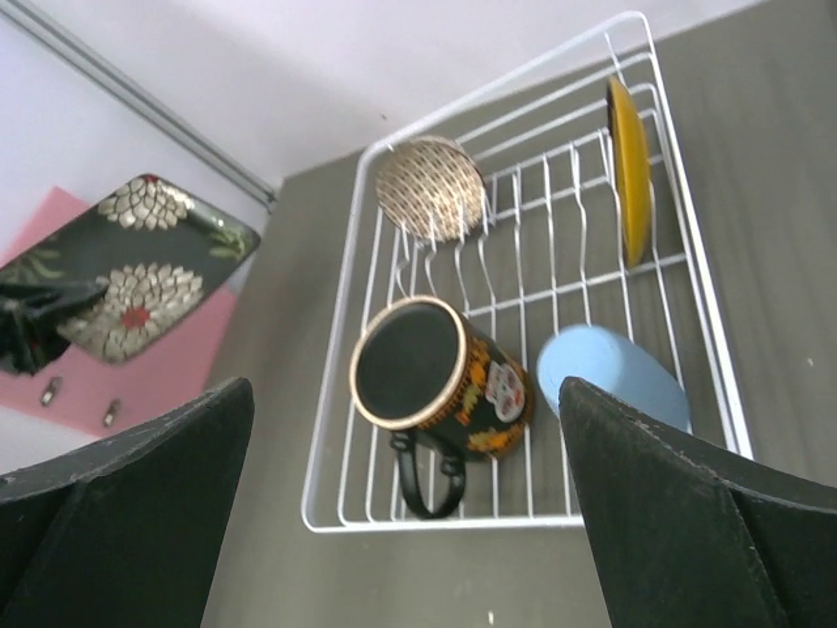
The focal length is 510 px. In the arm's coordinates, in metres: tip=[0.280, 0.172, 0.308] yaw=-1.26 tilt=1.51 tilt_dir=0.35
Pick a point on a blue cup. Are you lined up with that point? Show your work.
Blue cup: pixel (589, 352)
Going straight down, the gripper lands at: (661, 554)
Offset right in the image ~ 0.015 m, after correcting for the viewing angle (in raw pixels, the point is left of the landing spot)
Offset up in the image ~ 0.087 m
Image right, in the arm's axes = (cos(yaw), sin(yaw)) = (cos(-1.26), sin(-1.26)) = (0.306, -0.952)
Image up, in the arm's axes = (-sin(yaw), cos(yaw)) = (0.952, 0.306)
Move = offset right * image right + offset up * image up = 0.015 * (0.306, -0.952) + 0.087 * (0.952, 0.306) = (0.087, 0.012) m
Goal = tip + move = (0.280, 0.172) + (0.087, 0.012) = (0.367, 0.184) m
Length of the move = sqrt(0.087**2 + 0.012**2) = 0.088 m
Lined up (within 0.02 m)? 0.088 >= 0.02, so no
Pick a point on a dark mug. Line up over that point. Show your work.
Dark mug: pixel (432, 380)
Going straight down, the gripper lands at: (661, 554)
Offset right in the image ~ -0.091 m
Offset up in the image ~ 0.101 m
Image right, in the arm's axes = (cos(yaw), sin(yaw)) = (cos(-1.26), sin(-1.26)) = (0.306, -0.952)
Image up, in the arm's axes = (-sin(yaw), cos(yaw)) = (0.952, 0.306)
Move = offset right * image right + offset up * image up = -0.091 * (0.306, -0.952) + 0.101 * (0.952, 0.306) = (0.068, 0.118) m
Goal = tip + move = (0.280, 0.172) + (0.068, 0.118) = (0.348, 0.290) m
Length of the move = sqrt(0.068**2 + 0.118**2) = 0.136 m
Lined up already (within 0.02 m)? 0.136 >= 0.02, so no
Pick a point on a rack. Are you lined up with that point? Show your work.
Rack: pixel (539, 268)
Going straight down, the gripper lands at: (661, 554)
Offset right in the image ~ -0.042 m
Offset up in the image ~ 0.261 m
Image right, in the arm's axes = (cos(yaw), sin(yaw)) = (cos(-1.26), sin(-1.26)) = (0.306, -0.952)
Image up, in the arm's axes = (-sin(yaw), cos(yaw)) = (0.952, 0.306)
Move = offset right * image right + offset up * image up = -0.042 * (0.306, -0.952) + 0.261 * (0.952, 0.306) = (0.236, 0.120) m
Goal = tip + move = (0.280, 0.172) + (0.236, 0.120) = (0.516, 0.292) m
Length of the move = sqrt(0.236**2 + 0.120**2) = 0.265 m
Lined up (within 0.02 m)? 0.265 >= 0.02, so no
